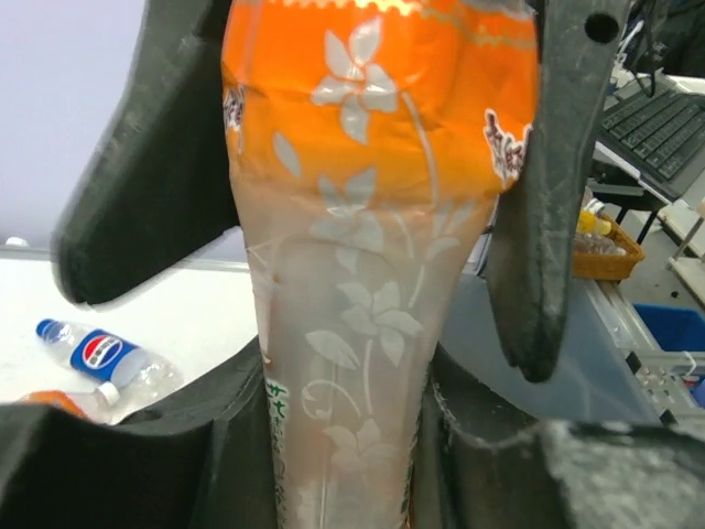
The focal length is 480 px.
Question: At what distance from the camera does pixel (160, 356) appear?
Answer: roughly 27.3 inches

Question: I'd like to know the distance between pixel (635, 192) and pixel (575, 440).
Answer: roughly 64.1 inches

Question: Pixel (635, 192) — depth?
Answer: roughly 55.4 inches

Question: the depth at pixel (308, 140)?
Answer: roughly 2.7 inches

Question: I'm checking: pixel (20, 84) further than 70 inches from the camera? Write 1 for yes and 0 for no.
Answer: 0

